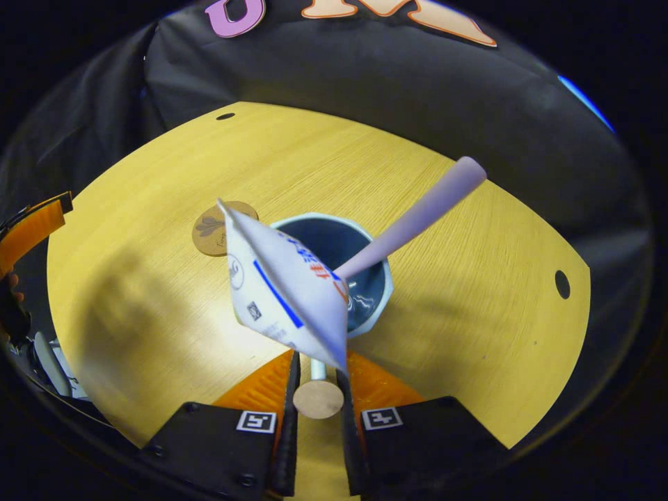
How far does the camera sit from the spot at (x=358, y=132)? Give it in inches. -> 15.2 in
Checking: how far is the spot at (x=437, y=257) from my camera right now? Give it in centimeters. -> 22.4 cm
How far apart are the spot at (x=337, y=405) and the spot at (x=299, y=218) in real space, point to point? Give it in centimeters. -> 11.0 cm
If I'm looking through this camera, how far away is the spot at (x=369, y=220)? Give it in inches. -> 10.0 in
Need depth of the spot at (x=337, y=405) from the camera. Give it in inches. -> 3.0 in
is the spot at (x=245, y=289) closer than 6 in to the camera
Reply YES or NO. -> YES
